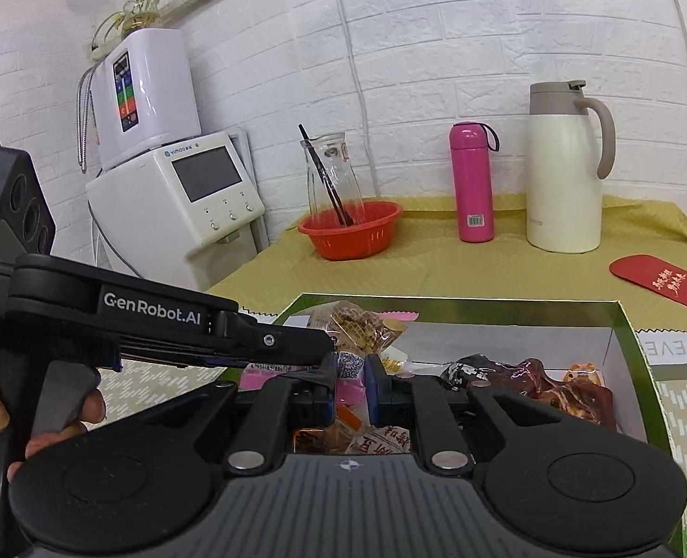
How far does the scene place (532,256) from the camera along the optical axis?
463mm

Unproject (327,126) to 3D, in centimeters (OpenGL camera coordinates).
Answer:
(-3.3, 30.9, -65.7)

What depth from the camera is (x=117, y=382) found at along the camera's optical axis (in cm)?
35.3

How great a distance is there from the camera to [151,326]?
3.50 inches

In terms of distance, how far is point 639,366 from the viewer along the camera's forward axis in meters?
0.15

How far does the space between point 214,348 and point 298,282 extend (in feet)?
1.40

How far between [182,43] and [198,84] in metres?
0.14

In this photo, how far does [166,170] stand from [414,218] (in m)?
0.49

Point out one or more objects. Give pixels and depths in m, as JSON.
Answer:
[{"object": "white appliance", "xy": [181, 195], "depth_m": 0.606}]

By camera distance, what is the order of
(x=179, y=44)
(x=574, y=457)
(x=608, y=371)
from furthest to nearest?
(x=179, y=44) > (x=608, y=371) > (x=574, y=457)

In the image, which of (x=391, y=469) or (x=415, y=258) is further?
(x=415, y=258)

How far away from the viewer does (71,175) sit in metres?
0.76

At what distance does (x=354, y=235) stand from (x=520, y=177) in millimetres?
317

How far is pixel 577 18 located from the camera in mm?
358

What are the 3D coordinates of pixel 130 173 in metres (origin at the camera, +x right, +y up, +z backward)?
(-0.459, 0.224, -0.622)

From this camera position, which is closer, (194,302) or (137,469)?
(137,469)

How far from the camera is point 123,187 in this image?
652 mm

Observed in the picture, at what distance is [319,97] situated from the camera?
634 millimetres
